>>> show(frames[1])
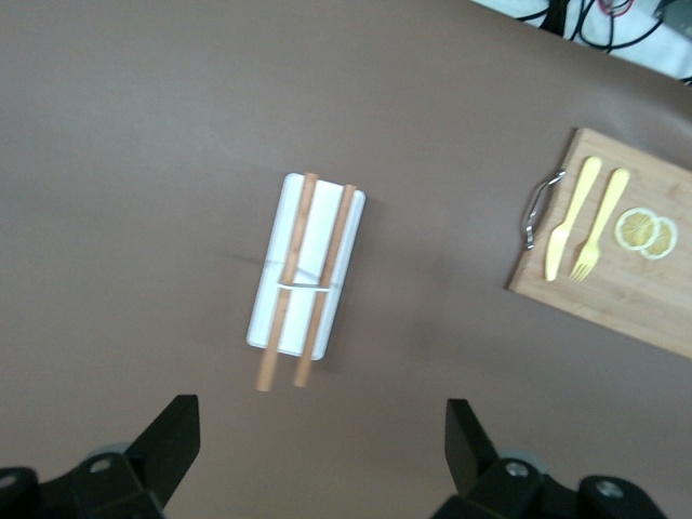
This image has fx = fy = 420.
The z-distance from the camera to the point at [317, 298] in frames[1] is 48.7 cm.
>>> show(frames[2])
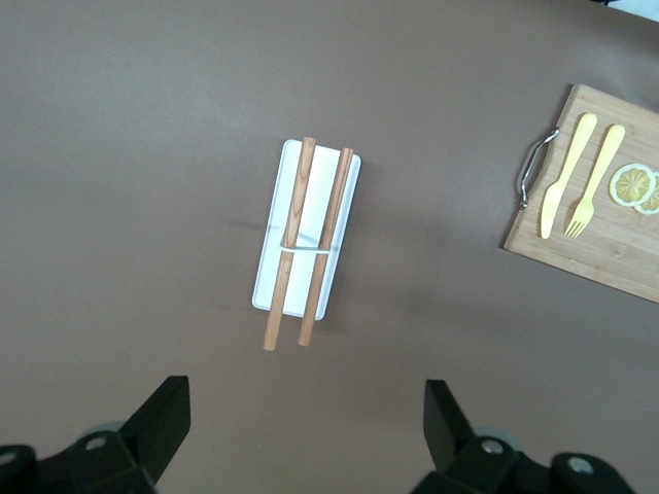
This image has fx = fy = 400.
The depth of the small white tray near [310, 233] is 55.2 cm.
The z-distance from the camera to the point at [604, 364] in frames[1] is 62.6 cm.
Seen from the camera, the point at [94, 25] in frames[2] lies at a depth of 50.4 cm.
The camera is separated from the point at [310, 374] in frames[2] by 61.1 cm.
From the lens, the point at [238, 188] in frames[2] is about 55.2 cm away.
